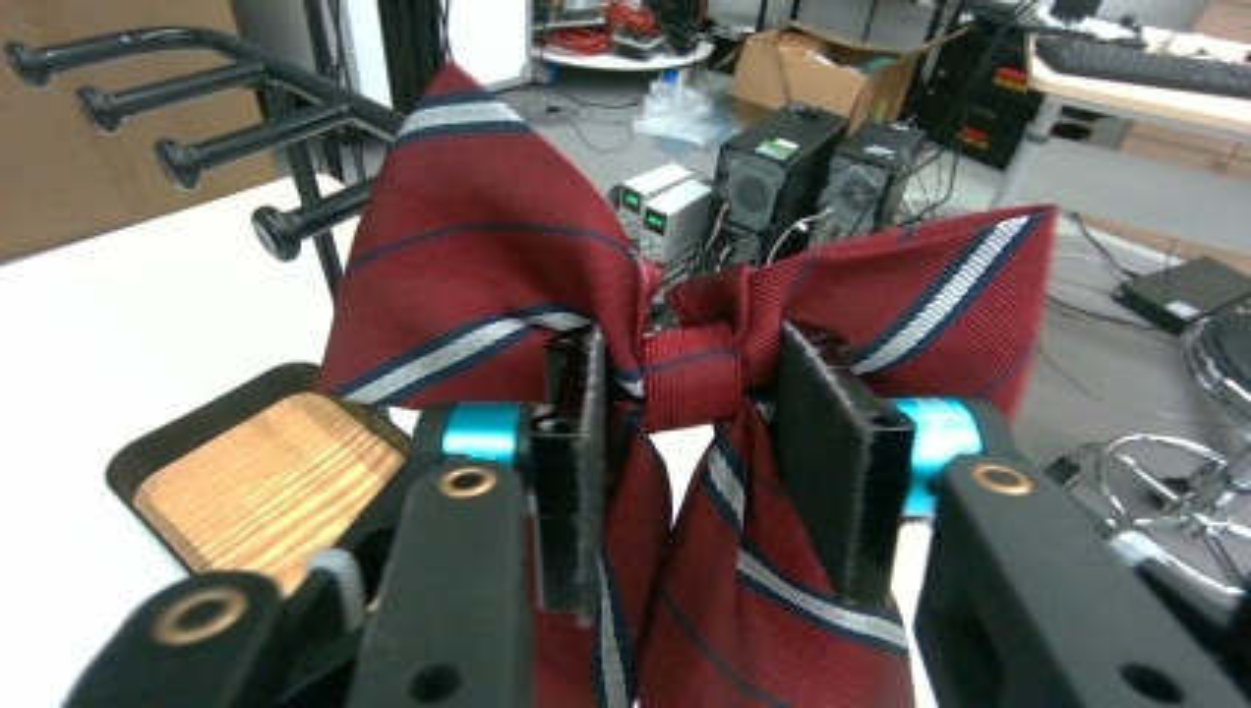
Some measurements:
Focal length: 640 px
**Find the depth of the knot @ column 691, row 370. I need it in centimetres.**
9.6

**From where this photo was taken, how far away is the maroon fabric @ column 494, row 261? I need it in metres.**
0.101

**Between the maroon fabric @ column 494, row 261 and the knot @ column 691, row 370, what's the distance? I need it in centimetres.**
3.5

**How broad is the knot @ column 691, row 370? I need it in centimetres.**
1.4

